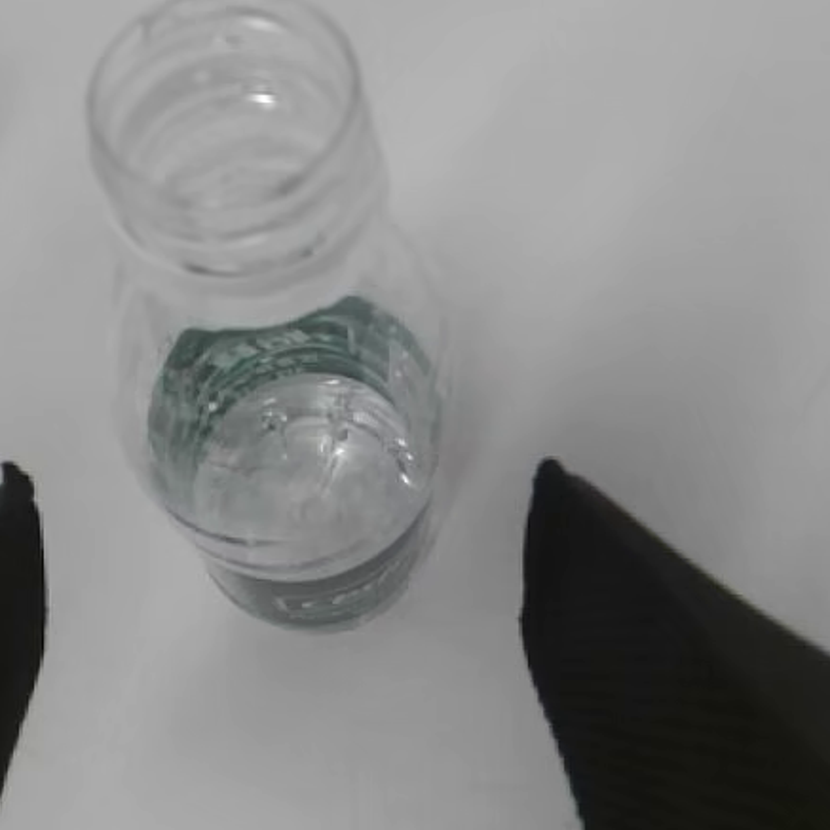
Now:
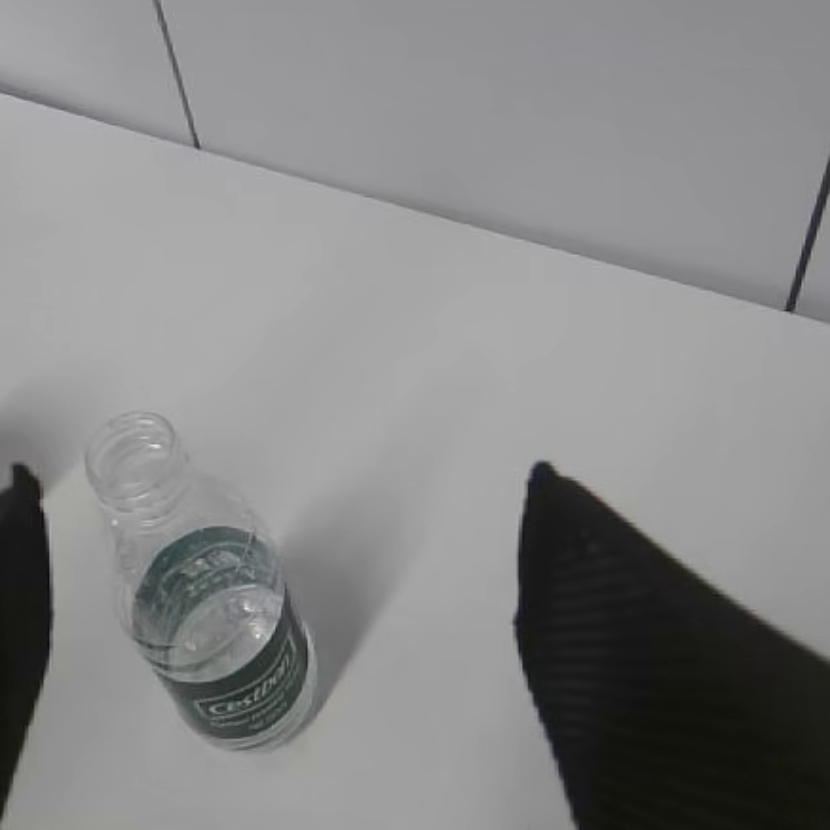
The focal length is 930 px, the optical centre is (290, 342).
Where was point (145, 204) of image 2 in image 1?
out of view
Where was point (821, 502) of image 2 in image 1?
out of view
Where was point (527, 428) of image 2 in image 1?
[712, 112]
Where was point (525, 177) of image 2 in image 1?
out of view
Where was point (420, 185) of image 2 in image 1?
out of view
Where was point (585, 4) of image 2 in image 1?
out of view
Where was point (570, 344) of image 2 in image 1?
out of view
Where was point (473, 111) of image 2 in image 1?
out of view
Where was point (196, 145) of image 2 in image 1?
out of view
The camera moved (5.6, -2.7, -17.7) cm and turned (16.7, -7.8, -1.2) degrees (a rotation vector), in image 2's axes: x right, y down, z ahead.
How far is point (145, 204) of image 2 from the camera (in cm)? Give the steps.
In image 1: out of view, so can't triangulate
Depth ≈ 64.6 cm
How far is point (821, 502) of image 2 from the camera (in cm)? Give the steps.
In image 1: out of view, so can't triangulate
Depth ≈ 40.5 cm
